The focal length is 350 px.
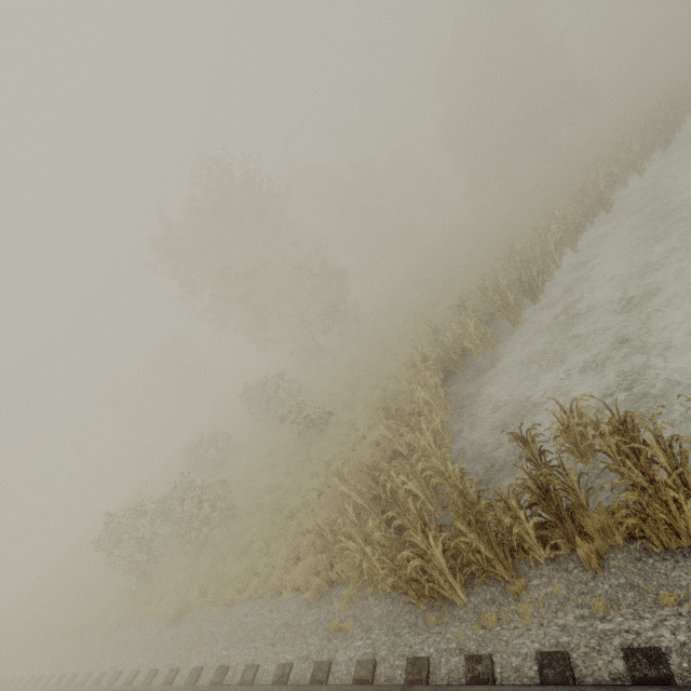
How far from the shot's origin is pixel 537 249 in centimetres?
1598

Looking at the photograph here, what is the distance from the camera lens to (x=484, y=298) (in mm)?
16562

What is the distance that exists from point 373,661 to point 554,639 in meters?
3.02

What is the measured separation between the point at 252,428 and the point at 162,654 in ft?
52.0

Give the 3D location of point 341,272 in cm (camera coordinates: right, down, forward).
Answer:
(-32, -609, 2886)

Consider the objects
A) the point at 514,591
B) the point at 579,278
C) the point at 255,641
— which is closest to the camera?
the point at 514,591

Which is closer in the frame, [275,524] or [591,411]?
[591,411]

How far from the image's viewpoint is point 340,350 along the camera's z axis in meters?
27.3

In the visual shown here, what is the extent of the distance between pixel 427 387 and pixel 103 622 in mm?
16755

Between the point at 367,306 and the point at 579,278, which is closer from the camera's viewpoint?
the point at 579,278

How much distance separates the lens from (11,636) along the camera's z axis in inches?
800

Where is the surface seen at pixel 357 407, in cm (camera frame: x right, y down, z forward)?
(58, 289, 1608)

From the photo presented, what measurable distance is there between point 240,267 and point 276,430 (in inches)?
555

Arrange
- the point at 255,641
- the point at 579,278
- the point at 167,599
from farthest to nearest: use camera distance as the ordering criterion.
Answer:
the point at 579,278 > the point at 167,599 > the point at 255,641

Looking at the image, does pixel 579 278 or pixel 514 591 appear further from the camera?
pixel 579 278

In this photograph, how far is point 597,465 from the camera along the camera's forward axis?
23.9ft

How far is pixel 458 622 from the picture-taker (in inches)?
228

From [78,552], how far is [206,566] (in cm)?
2176

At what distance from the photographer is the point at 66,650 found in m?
14.0

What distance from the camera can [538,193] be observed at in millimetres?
28953
